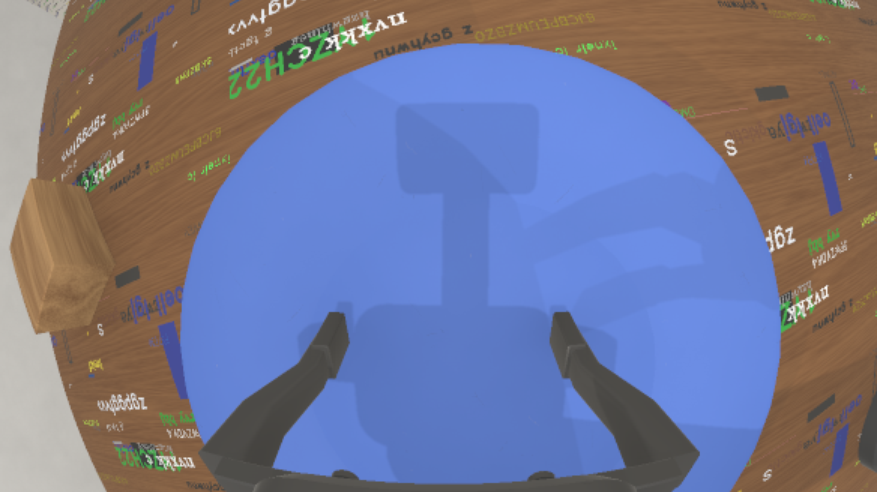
tcp to the plate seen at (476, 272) along the approach axis, how far
Reply in plain English.
For the fingertips to be even with the plate, the arm must advance 0.5 inches.

tcp to pixel (610, 255) along the approach axis, how far
Reply in plain English.
For the fingertips to be even with pixel (610, 255), the arm must advance 0.5 inches.

tcp to pixel (559, 83) along the approach axis, how far
Reply in plain English.
For the fingertips to be even with pixel (559, 83), the arm must advance 0.8 inches.

